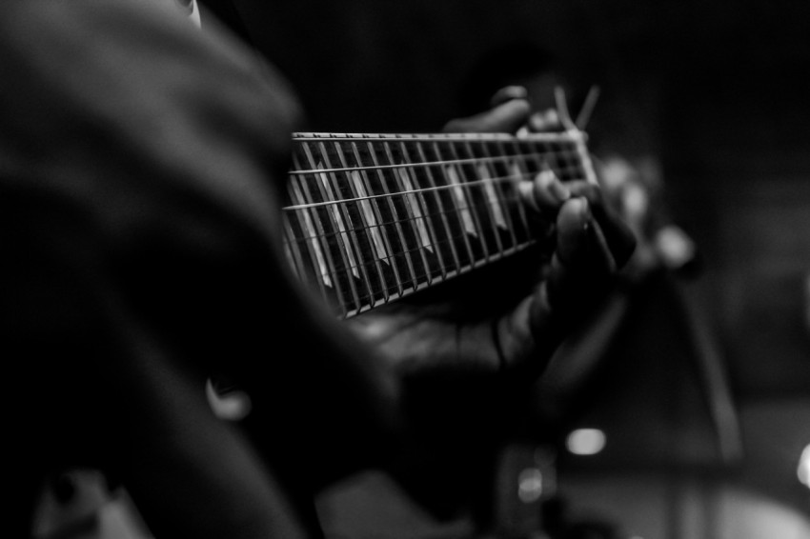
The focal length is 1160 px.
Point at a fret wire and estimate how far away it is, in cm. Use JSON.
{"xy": [334, 228], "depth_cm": 37.5}
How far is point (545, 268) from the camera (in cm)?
48.8
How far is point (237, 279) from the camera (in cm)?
30.3
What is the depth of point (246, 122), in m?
0.30
